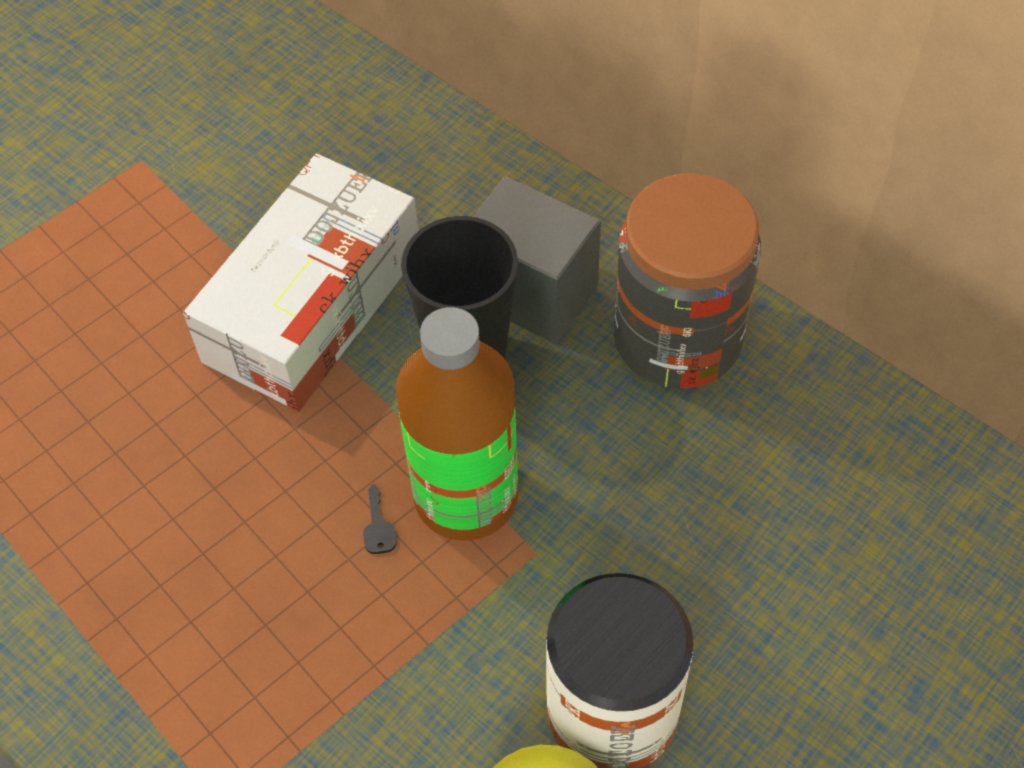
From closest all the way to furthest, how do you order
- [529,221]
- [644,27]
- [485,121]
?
[529,221]
[485,121]
[644,27]

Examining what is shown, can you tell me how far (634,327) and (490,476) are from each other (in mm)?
143

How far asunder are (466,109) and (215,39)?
0.669ft

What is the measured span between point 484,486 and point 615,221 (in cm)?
26.1

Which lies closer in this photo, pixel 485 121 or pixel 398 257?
pixel 398 257

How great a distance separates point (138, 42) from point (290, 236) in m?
0.277

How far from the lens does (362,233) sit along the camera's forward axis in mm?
955

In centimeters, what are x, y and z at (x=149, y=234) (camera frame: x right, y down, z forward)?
(-25.0, -10.3, 103.2)

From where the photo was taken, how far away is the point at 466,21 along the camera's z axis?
135.9 centimetres

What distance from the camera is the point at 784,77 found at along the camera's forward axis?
1119 mm

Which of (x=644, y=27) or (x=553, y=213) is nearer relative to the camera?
(x=553, y=213)

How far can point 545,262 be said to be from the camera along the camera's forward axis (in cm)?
92.2

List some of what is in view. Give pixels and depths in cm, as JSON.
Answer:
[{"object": "jar", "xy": [685, 279], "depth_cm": 85.8}, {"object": "bottle", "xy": [459, 428], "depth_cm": 79.6}]

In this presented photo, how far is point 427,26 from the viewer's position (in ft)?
4.627

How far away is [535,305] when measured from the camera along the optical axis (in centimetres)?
95.4

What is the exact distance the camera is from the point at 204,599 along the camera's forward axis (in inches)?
34.97

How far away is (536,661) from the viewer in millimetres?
864

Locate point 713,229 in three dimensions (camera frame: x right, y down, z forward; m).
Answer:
(0.117, -0.090, 0.872)
